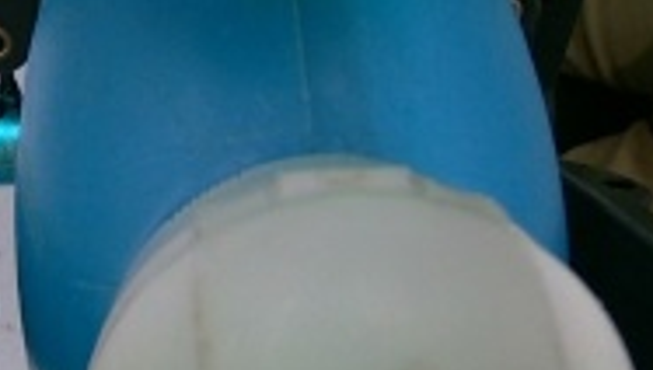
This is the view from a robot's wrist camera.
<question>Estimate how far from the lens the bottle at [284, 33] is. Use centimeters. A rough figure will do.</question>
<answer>6</answer>
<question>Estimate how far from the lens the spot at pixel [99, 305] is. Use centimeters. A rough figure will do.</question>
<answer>6</answer>
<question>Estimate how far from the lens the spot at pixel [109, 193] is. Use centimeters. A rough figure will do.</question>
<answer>6</answer>
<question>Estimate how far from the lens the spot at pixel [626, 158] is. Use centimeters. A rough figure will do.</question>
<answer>49</answer>
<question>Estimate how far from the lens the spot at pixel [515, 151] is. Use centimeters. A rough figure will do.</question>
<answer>7</answer>
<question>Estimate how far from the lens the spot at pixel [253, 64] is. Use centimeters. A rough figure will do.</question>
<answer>6</answer>
